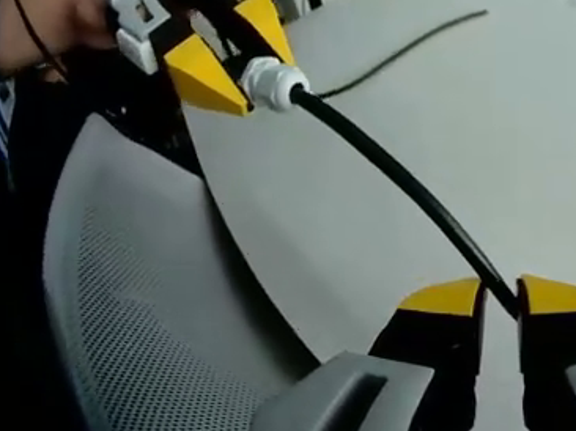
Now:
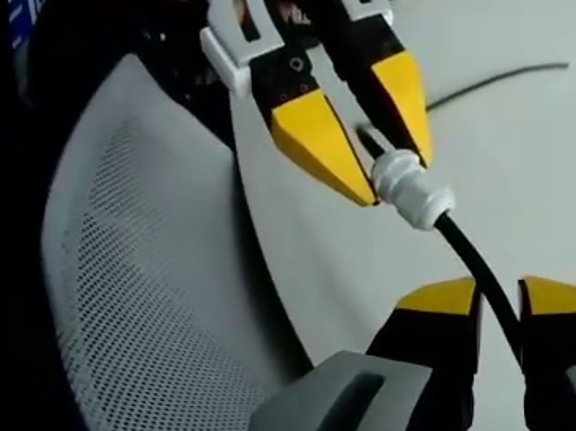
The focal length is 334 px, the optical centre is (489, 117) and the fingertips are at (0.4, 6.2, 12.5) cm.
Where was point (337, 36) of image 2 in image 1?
[209, 1]
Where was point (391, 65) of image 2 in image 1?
[249, 4]
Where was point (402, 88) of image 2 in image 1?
[259, 16]
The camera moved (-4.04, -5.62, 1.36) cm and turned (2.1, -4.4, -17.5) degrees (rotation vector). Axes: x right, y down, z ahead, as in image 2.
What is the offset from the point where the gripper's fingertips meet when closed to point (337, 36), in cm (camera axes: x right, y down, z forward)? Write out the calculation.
In image 1: (209, 1)
Lens distortion: too large to triangulate
Estimated depth ≈ 13.1 cm
Right of the camera ≈ -6.6 cm
Down from the camera ≈ -3.5 cm
From the fingertips = (right, down, depth) - fingertips = (-6.6, -3.5, 13.1) - (0.4, 6.2, 12.5) = (-7.0, -9.7, 0.6) cm
Is that point where the fingertips would close? no
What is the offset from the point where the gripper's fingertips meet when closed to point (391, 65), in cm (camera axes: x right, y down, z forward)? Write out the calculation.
In image 1: (249, 4)
Lens distortion: too large to triangulate
Estimated depth ≈ 13.2 cm
Right of the camera ≈ -4.0 cm
Down from the camera ≈ -2.2 cm
From the fingertips = (right, down, depth) - fingertips = (-4.0, -2.2, 13.2) - (0.4, 6.2, 12.5) = (-4.4, -8.4, 0.7) cm
Is that point where the fingertips would close? no
